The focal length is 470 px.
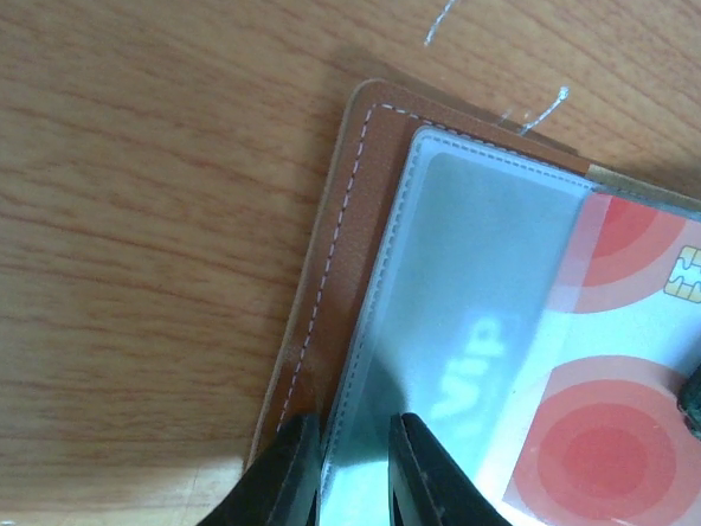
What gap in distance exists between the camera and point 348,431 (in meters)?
0.093

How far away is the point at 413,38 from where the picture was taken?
8.2 centimetres

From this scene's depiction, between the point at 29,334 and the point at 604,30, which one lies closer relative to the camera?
the point at 29,334

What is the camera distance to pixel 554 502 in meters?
0.113

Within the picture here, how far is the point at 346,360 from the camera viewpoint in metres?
0.090

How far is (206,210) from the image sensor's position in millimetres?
78

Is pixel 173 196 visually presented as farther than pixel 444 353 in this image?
No

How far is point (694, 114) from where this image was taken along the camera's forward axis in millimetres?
111

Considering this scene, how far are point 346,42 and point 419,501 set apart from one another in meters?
0.074

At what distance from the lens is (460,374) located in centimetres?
9.9

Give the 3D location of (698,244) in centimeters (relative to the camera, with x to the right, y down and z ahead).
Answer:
(7.7, -0.4, 10.3)

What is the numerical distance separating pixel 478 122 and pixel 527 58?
0.016m

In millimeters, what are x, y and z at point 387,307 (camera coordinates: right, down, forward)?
(7, 9, 89)

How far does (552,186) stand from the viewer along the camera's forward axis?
0.094 m

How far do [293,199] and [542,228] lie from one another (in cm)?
5.2

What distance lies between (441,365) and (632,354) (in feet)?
0.159

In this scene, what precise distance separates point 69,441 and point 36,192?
0.145ft

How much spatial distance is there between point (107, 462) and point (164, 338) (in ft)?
0.088

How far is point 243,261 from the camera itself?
83mm

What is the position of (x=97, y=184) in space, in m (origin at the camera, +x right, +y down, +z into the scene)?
(-0.039, -0.012, 0.072)
